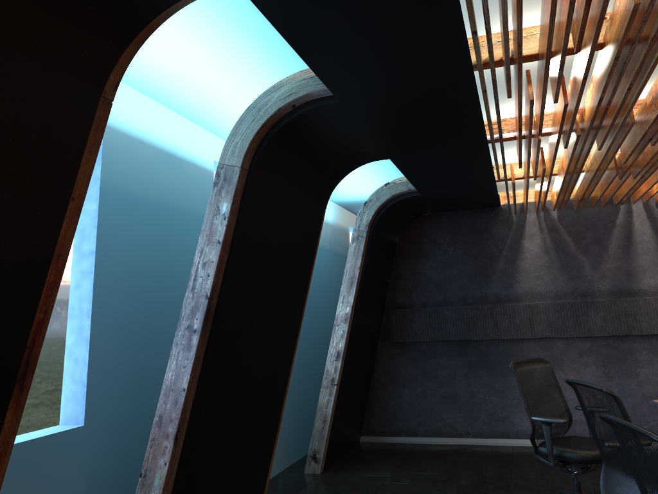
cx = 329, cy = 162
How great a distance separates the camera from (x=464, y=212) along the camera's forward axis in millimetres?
8068

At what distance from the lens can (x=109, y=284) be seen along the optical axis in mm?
4099

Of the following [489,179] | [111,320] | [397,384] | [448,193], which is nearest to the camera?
[111,320]

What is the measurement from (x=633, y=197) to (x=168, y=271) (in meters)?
5.79

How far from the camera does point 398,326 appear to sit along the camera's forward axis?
7.95m

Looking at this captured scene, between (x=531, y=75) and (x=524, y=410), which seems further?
(x=524, y=410)

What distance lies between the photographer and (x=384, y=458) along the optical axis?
6.81m

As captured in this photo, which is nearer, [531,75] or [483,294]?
[531,75]

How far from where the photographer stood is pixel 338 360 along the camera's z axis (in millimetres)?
6482

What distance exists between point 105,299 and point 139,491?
1.28 m

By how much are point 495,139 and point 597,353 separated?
3.95 m

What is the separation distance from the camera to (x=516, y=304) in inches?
297

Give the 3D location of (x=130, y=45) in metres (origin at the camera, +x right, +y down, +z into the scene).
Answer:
(-0.89, -0.52, 2.52)

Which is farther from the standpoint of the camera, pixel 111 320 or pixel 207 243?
pixel 111 320

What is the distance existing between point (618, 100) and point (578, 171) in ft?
6.28

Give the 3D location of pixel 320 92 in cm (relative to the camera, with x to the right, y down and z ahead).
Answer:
(-5, -46, 370)

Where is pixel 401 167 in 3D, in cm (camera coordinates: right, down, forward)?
(70, 5, 544)

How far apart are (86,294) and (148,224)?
828 mm

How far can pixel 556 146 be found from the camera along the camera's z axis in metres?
4.56

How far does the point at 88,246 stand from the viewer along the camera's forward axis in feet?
13.2

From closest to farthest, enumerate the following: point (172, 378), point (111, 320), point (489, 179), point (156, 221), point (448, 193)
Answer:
point (172, 378) < point (111, 320) < point (156, 221) < point (489, 179) < point (448, 193)

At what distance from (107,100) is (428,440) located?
6.76m

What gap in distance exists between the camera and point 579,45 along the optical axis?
2.79m
